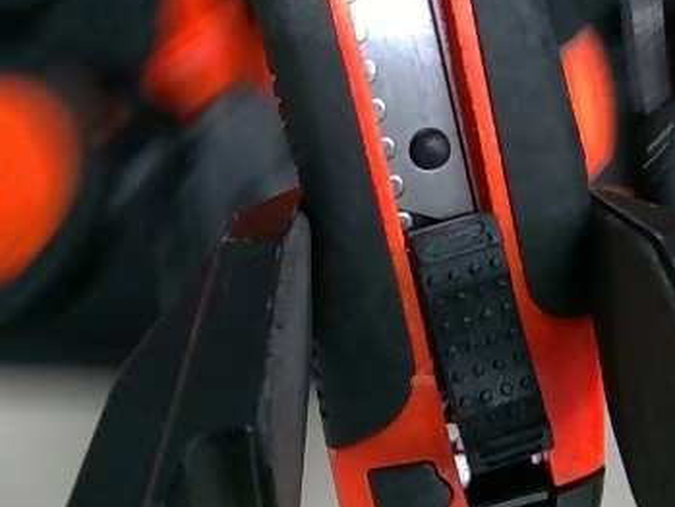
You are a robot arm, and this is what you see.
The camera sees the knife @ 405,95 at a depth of 0.096 meters.
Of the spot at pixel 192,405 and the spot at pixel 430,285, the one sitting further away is the spot at pixel 430,285.
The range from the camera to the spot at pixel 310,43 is 0.094 meters.
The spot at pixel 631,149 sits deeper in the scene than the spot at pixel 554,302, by 0.062 meters.
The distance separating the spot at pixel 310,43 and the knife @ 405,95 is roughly 0.014 meters.
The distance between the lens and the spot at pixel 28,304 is 0.160 meters.
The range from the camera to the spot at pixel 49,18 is 0.172 meters.
